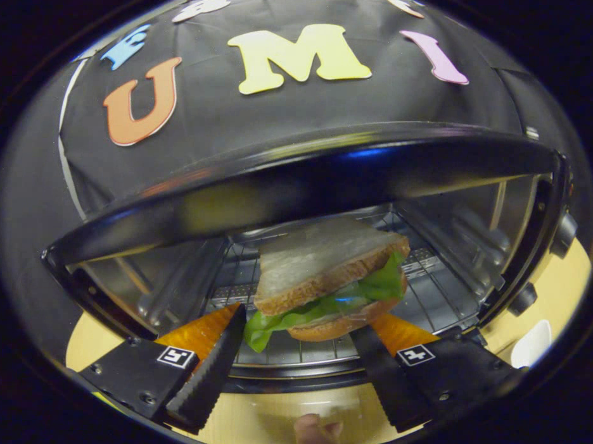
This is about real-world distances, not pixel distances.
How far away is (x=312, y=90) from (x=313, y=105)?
0.047m

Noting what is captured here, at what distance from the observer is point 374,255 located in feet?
0.355

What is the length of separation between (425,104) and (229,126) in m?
0.544

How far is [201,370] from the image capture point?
61mm

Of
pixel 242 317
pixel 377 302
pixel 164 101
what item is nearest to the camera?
pixel 377 302

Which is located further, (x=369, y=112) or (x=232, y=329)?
(x=369, y=112)

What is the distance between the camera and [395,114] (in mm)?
421

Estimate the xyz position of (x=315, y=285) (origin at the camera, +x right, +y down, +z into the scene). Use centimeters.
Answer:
(1.1, 3.9, 10.6)

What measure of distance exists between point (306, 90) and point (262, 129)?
16.3 cm

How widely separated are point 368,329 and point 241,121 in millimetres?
521

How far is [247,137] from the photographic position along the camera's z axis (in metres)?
0.458

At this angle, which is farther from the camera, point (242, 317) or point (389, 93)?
point (389, 93)

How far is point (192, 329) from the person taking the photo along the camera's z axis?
3.78 inches

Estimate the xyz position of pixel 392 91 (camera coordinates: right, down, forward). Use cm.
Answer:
(25.9, -39.4, 39.0)

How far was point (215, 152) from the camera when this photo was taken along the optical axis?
47.0 centimetres

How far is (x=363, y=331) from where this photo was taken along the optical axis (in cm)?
10.3

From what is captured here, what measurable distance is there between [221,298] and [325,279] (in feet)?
0.513

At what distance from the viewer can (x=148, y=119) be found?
396mm

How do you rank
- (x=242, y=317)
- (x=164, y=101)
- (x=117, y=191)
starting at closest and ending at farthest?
(x=242, y=317) < (x=164, y=101) < (x=117, y=191)

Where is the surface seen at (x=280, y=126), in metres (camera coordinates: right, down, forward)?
(-0.037, -0.264, 0.448)

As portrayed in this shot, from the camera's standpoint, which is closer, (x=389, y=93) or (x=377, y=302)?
(x=377, y=302)

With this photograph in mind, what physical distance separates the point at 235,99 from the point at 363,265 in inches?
20.30

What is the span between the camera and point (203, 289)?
206 mm
